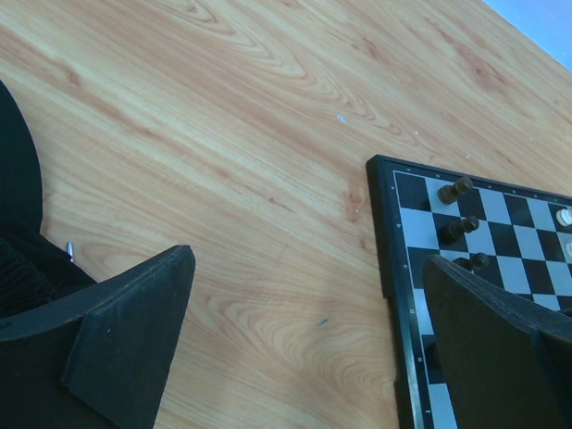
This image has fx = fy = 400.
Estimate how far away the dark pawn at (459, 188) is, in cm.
31.1
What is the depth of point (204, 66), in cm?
29.9
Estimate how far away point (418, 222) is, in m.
0.310
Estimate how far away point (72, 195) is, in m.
0.224
